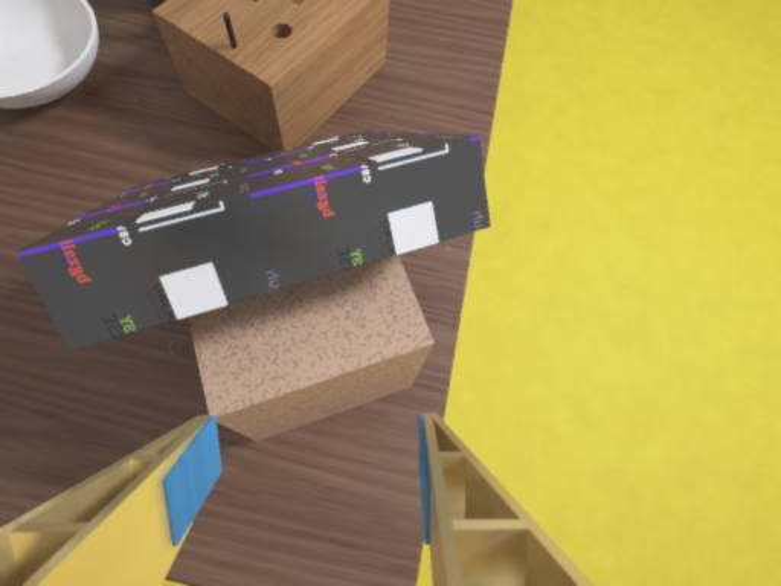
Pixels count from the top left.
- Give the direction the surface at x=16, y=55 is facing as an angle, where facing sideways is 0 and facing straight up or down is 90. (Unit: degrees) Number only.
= 89
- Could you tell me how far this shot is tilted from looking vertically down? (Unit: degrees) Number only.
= 23
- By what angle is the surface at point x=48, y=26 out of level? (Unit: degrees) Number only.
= 38
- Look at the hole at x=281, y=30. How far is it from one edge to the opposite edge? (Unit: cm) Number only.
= 1.5
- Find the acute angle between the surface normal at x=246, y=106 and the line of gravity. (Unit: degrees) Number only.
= 90
